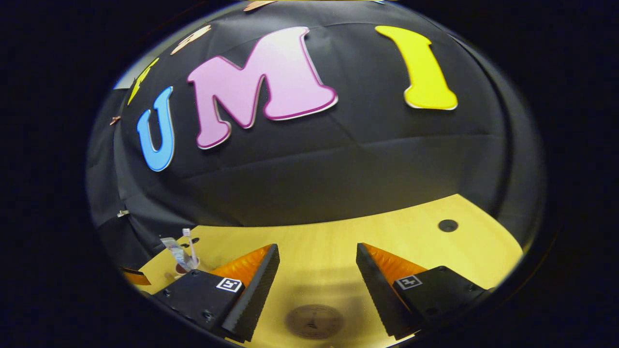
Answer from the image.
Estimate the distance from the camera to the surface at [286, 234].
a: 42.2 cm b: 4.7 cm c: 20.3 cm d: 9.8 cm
a

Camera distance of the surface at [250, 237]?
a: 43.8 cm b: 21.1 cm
a

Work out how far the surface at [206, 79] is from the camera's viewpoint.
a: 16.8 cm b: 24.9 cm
b

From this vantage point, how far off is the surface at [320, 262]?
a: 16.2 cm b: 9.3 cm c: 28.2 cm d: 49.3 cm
c

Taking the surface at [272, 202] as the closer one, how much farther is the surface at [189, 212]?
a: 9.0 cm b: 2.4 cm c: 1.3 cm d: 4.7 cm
a

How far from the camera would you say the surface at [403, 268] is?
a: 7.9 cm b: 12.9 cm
a

